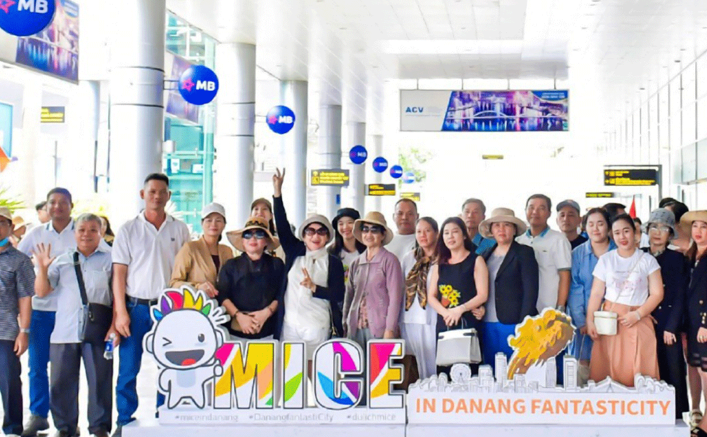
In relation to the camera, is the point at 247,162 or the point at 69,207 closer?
the point at 69,207

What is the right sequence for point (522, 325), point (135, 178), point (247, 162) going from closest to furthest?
point (522, 325)
point (135, 178)
point (247, 162)

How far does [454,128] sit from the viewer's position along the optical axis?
937 inches

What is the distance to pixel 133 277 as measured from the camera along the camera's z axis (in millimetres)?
7286

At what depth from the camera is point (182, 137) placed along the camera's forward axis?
83.8 feet

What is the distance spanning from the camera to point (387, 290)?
706 centimetres

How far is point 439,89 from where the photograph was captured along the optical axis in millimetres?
26234

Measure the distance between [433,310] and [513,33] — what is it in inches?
535

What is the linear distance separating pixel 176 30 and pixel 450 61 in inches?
245

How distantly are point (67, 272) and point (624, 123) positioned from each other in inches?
1168

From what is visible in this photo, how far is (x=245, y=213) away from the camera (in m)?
22.0

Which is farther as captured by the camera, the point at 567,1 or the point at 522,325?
the point at 567,1

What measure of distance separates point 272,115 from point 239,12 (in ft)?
17.0

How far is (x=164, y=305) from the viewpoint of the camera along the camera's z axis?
6888 millimetres

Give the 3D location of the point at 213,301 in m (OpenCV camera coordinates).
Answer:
(-0.89, 0.53, 6.91)

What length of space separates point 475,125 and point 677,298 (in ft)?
56.7

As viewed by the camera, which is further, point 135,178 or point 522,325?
point 135,178

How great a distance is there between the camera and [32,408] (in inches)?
300

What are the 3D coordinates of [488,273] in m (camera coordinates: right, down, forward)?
(0.93, 0.38, 7.10)

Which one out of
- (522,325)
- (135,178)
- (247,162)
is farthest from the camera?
(247,162)

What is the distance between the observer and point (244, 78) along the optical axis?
22.4 meters

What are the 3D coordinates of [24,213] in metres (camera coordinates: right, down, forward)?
(-5.64, -0.10, 18.93)

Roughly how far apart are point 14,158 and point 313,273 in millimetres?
31398
